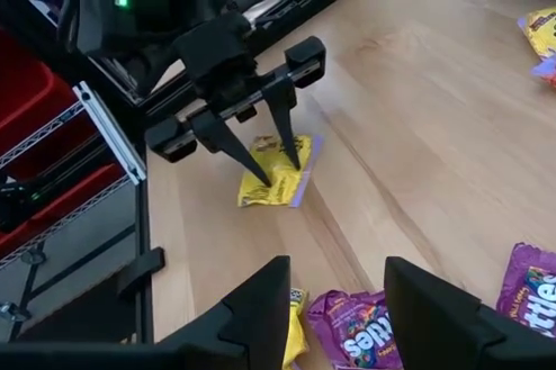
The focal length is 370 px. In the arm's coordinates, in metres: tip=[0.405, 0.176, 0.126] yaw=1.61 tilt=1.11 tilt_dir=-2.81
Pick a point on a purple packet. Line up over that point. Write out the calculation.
Purple packet: at (347, 316)
Going straight down, the gripper lands at: (445, 367)
Error right in the image ≈ -0.048 m
Error up in the image ≈ 0.032 m
Image right, in the arm's axes = (cos(yaw), sin(yaw)) = (cos(1.61), sin(1.61)) = (-0.039, 0.999)
Image up, in the arm's axes = (-sin(yaw), cos(yaw)) = (-0.999, -0.039)
Move = error right × image right + error up × image up = -0.048 × (-0.039, 0.999) + 0.032 × (-0.999, -0.039) = (-0.030, -0.049) m
Target = tip + move = (0.405, 0.176) + (-0.030, -0.049) = (0.375, 0.127) m
Distance to move = √((-0.030)² + (-0.049)²) = 0.057 m
Lined up before the move (within 0.02 m)? 0.057 ≥ 0.02, so no
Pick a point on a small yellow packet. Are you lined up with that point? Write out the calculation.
Small yellow packet: at (549, 26)
Going straight down, the gripper lands at: (445, 367)
Error right in the image ≈ 0.140 m
Error up in the image ≈ 0.238 m
Image right, in the arm's axes = (cos(yaw), sin(yaw)) = (cos(1.61), sin(1.61)) = (-0.039, 0.999)
Image up, in the arm's axes = (-sin(yaw), cos(yaw)) = (-0.999, -0.039)
Move = error right × image right + error up × image up = 0.140 × (-0.039, 0.999) + 0.238 × (-0.999, -0.039) = (-0.243, 0.131) m
Target = tip + move = (0.405, 0.176) + (-0.243, 0.131) = (0.162, 0.307) m
Distance to move = √((-0.243)² + 0.131²) = 0.276 m
Lined up (within 0.02 m)? 0.276 ≥ 0.02, so no
